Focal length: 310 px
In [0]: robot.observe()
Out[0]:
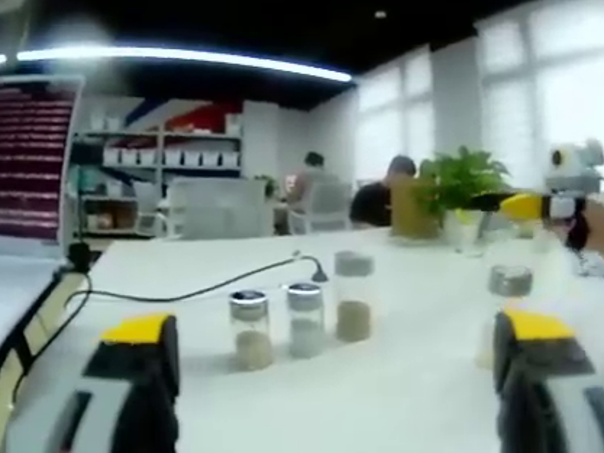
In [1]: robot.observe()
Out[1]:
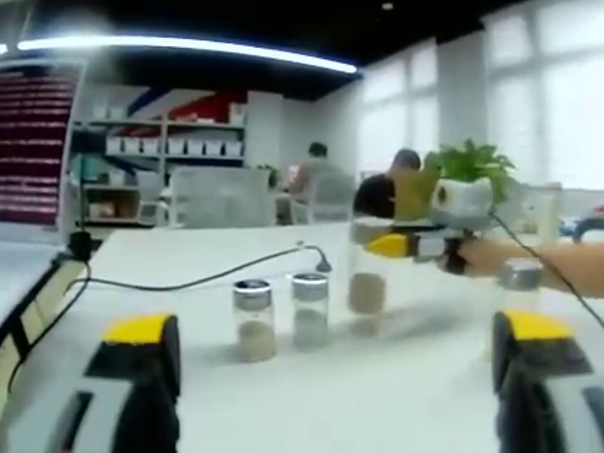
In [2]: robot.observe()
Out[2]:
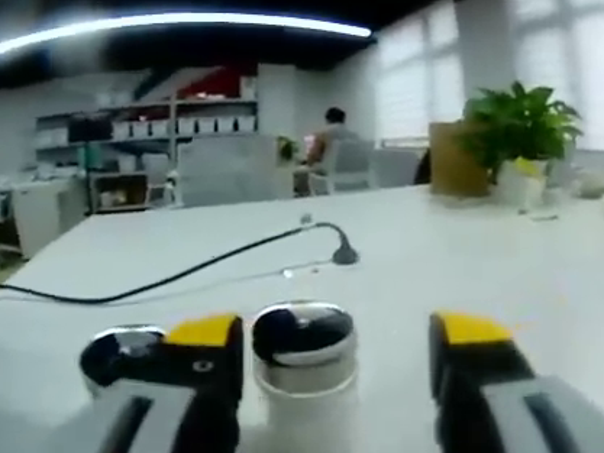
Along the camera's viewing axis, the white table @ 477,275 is 0.34 m out.
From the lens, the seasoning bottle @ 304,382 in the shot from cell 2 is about 0.11 m away.
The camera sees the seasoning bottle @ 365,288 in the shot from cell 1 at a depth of 0.39 m.
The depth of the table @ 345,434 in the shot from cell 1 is 0.22 m.
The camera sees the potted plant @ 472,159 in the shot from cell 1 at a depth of 0.99 m.
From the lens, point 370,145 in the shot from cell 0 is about 4.12 m away.
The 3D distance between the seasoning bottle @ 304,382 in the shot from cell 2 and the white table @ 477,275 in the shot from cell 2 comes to 0.32 m.
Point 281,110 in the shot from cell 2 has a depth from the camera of 4.93 m.
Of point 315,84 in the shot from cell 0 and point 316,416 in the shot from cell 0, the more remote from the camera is point 315,84 in the shot from cell 0.
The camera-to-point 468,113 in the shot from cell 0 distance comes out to 2.57 m.
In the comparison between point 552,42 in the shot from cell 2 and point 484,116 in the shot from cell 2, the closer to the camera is point 484,116 in the shot from cell 2.
